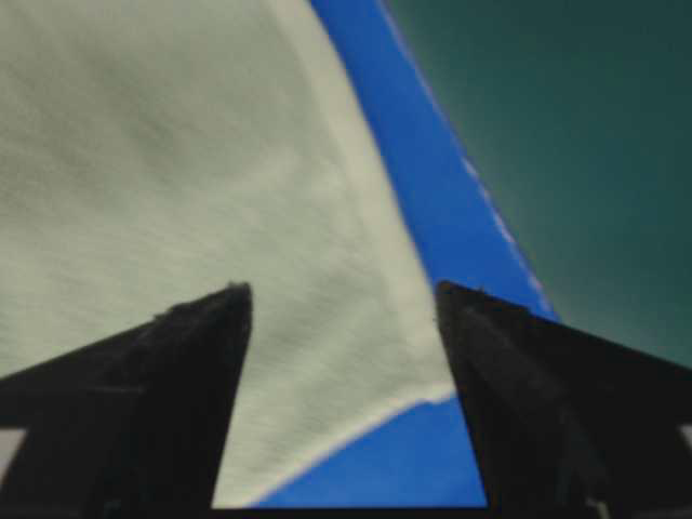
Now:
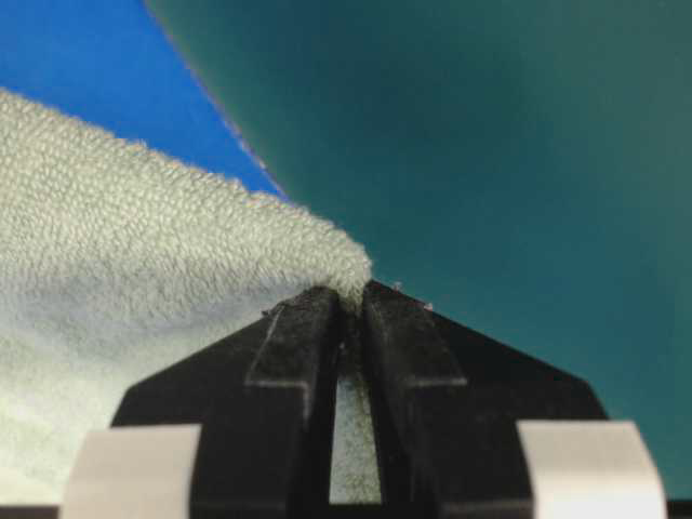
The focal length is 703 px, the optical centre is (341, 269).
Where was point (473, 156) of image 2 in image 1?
out of view
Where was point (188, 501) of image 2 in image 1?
on the gripper
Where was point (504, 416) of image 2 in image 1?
on the gripper
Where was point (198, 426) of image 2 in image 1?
on the gripper
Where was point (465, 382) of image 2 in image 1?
on the gripper
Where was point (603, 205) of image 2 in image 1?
out of view
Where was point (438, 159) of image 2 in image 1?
out of view
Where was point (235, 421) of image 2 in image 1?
on the gripper
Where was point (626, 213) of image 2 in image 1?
out of view
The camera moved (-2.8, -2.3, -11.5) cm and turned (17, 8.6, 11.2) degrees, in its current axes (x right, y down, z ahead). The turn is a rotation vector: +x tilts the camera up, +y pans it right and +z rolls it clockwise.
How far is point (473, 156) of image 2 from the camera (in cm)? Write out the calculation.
Same point in image 1: out of view, so can't triangulate
Depth ≈ 31.6 cm
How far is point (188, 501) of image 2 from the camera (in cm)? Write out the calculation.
Same point in image 1: it moves with the camera, so can't triangulate
Depth ≈ 7.5 cm
